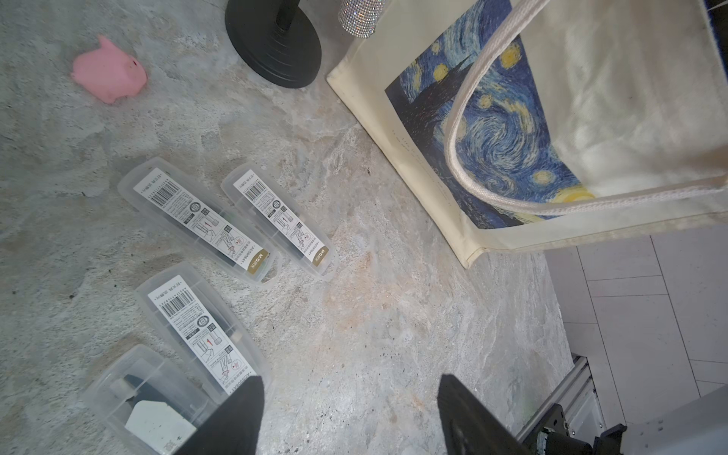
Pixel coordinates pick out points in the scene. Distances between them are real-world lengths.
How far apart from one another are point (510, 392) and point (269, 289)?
0.443 meters

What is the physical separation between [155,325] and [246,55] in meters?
0.264

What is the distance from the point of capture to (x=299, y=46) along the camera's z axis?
12.03 inches

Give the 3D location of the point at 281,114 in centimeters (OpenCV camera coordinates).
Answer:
(-8.4, -13.4, 29.3)

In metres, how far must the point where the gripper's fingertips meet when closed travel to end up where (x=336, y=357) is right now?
0.193

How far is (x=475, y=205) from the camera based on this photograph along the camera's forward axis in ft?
1.104

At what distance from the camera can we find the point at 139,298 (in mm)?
195

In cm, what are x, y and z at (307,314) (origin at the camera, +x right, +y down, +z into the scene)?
(-4.8, 7.4, 26.7)

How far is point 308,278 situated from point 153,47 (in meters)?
0.250

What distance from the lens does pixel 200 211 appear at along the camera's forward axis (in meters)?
0.216

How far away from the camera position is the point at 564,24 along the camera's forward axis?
0.181 metres

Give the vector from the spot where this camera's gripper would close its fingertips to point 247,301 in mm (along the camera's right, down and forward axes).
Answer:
(-100, 4, 143)

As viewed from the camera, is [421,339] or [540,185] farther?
[421,339]

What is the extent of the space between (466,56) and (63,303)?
36.6cm

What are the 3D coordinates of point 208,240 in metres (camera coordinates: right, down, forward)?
(-0.123, 0.001, 0.216)

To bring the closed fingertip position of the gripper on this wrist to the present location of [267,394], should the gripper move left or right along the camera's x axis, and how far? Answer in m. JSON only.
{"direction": "left", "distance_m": 0.077}

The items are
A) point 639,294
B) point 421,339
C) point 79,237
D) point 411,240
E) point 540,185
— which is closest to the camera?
point 79,237

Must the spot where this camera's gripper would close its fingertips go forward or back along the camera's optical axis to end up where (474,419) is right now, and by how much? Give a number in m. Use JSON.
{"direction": "back", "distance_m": 0.026}

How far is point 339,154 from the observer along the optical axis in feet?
1.075

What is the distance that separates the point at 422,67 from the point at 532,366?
53.3 centimetres

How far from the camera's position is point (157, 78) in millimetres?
231

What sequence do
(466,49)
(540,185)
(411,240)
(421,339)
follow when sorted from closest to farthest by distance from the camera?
(466,49)
(540,185)
(421,339)
(411,240)

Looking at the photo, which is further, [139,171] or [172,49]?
[172,49]

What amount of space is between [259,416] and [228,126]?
25.5cm

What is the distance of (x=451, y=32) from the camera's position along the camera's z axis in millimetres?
230

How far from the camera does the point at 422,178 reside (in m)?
0.366

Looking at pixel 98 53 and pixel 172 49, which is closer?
pixel 98 53
